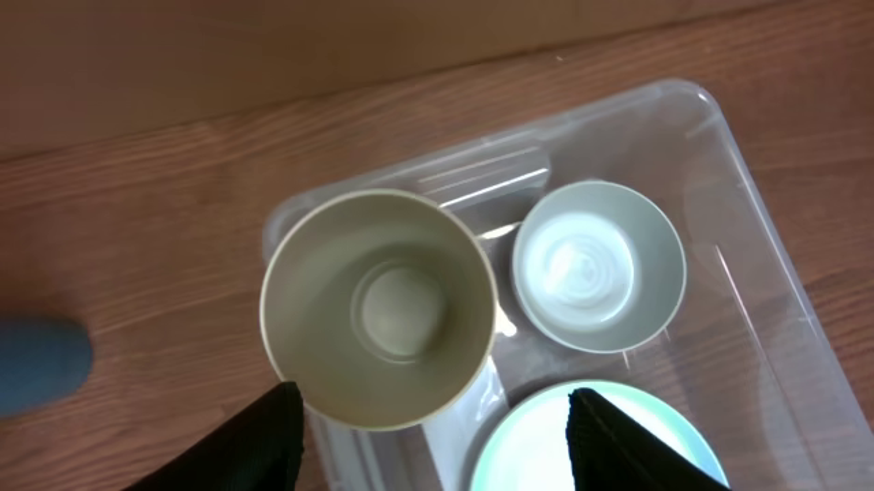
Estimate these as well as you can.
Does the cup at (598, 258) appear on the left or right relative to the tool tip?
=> right
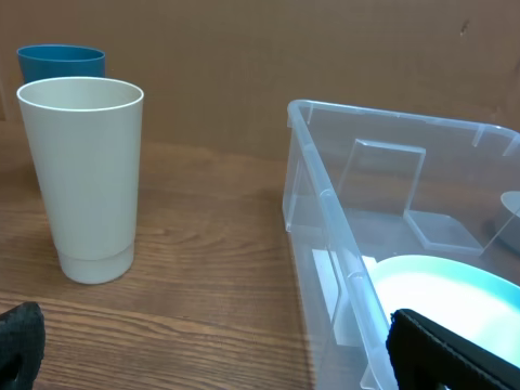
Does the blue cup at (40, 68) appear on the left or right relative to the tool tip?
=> left
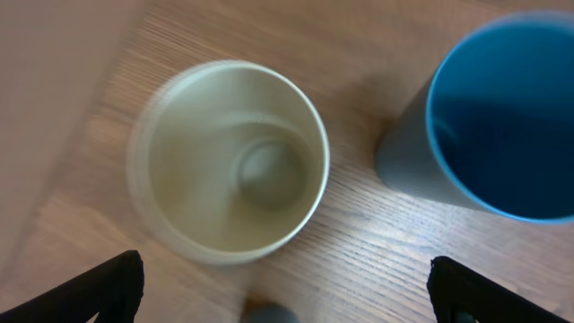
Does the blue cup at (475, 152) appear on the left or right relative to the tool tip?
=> right
